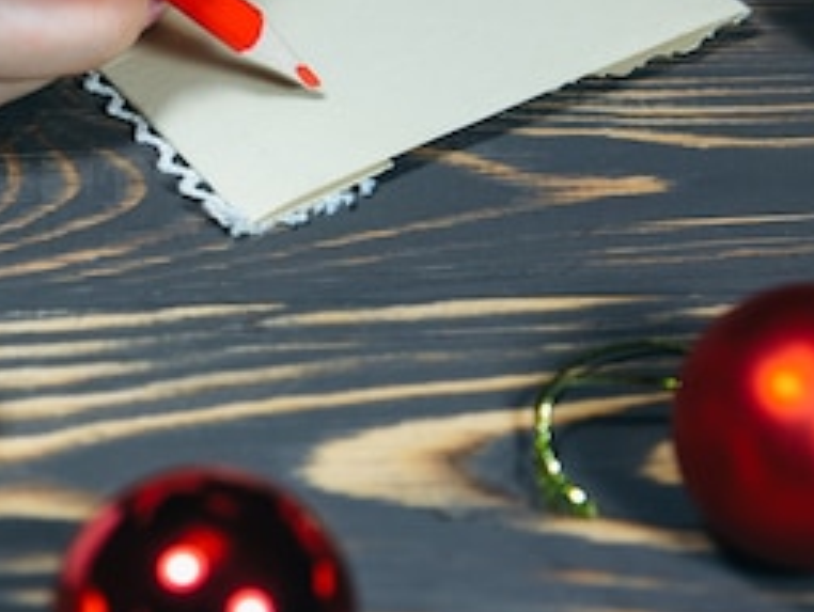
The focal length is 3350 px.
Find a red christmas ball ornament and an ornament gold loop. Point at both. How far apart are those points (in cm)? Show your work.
Red christmas ball ornament: at (793, 427), depth ≈ 45.2 cm
Ornament gold loop: at (556, 392), depth ≈ 49.1 cm
Offset across the image ≈ 2.6 cm
Depth offset = 49.1 - 45.2 = 3.9 cm
Distance = √(offset across the image² + depth offset²) = √(2.6² + 3.9²) = 4.7 cm
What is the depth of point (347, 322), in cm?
51.0
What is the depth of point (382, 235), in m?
0.526
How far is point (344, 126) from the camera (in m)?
0.541
